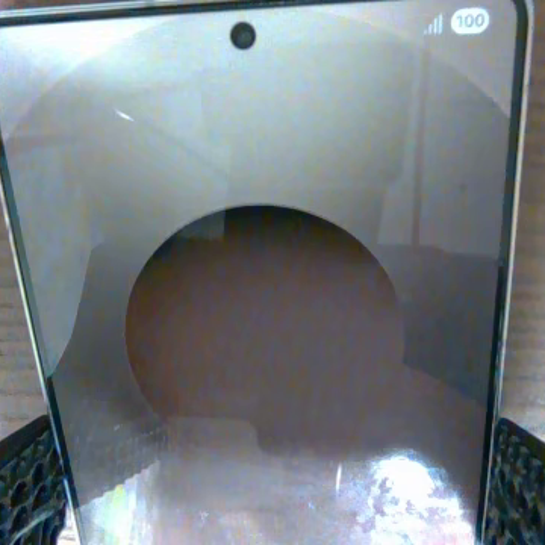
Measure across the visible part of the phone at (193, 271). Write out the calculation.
Real span ≈ 8.3 cm
Edges: (18, 271), (509, 271)
Apparent span = 509 - 18 = 491 px
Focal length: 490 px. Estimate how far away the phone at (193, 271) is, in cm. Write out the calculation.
Distance = focal length · real span / apparent span = 490 · 8.3 / 491 = 8.3 cm
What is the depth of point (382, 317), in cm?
8.5
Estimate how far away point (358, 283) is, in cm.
8.3
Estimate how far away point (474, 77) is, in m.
0.07
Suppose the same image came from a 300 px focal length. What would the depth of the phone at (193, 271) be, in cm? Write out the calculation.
Distance = focal length · real span / apparent span = 300 · 8.3 / 491 = 5.1 cm
